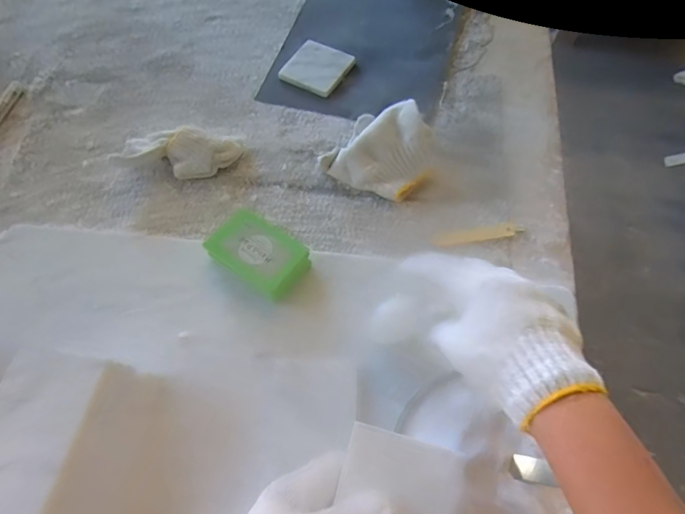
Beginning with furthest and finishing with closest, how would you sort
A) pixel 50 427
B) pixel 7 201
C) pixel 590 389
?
1. pixel 7 201
2. pixel 50 427
3. pixel 590 389

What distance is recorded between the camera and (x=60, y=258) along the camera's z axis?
0.495 metres

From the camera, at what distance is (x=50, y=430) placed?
0.337 meters

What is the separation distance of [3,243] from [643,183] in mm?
1584

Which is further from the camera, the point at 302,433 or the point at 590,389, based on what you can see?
the point at 302,433

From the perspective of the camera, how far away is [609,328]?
1.492 m

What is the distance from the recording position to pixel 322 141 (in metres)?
0.563

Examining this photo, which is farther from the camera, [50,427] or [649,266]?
[649,266]

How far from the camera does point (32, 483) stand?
1.051 feet

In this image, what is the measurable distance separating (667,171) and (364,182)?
4.129 ft

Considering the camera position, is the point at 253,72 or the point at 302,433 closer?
the point at 302,433

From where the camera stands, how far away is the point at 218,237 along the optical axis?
0.457 metres

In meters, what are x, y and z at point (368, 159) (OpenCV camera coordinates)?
(0.028, -0.108, 0.504)

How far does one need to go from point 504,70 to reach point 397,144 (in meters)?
0.224

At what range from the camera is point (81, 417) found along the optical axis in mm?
343

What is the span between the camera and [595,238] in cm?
152.4

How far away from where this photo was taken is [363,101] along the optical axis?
0.584m

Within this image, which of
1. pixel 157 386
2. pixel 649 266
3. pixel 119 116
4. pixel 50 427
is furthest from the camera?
pixel 649 266

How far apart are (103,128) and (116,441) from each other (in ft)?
1.322

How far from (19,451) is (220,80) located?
18.88 inches

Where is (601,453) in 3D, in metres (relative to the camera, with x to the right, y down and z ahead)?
(0.143, 0.108, 0.252)

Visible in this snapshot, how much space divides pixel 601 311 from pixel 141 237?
149.6 centimetres

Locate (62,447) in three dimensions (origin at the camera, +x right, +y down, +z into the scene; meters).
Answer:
(-0.204, 0.139, 0.332)
